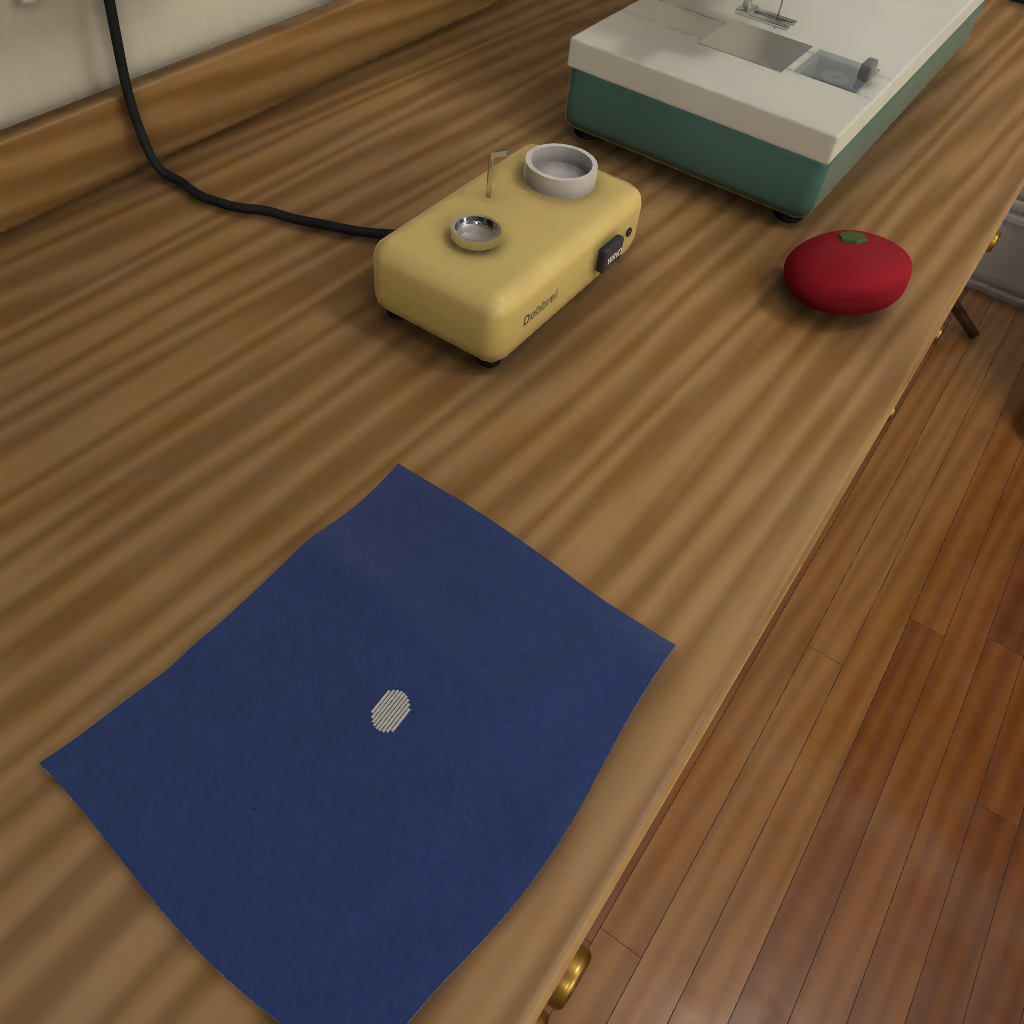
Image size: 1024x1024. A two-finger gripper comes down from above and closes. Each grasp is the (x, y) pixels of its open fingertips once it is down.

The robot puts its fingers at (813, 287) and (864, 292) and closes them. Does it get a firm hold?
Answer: No

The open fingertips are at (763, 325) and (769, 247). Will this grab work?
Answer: No

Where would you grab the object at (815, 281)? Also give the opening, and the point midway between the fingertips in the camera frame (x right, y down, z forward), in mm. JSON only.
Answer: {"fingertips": [[767, 263], [910, 313]], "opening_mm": 90, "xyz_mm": [199, -137, 524]}

